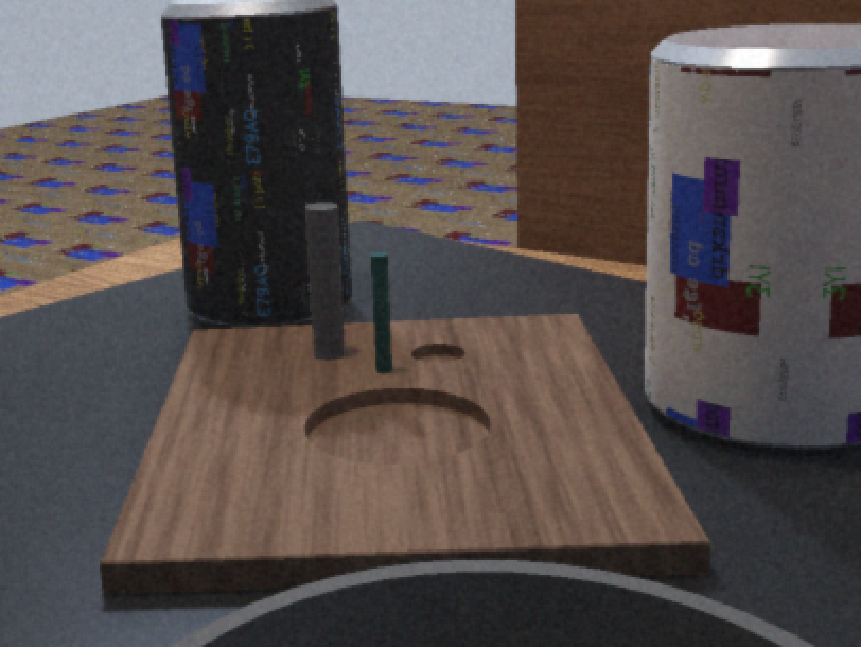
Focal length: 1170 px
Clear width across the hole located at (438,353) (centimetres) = 1.8
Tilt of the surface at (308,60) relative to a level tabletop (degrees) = 90
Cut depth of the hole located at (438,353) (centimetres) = 0.4
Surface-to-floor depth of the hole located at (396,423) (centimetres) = 0.5
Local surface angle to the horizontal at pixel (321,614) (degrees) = 89
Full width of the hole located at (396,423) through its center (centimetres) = 5.3
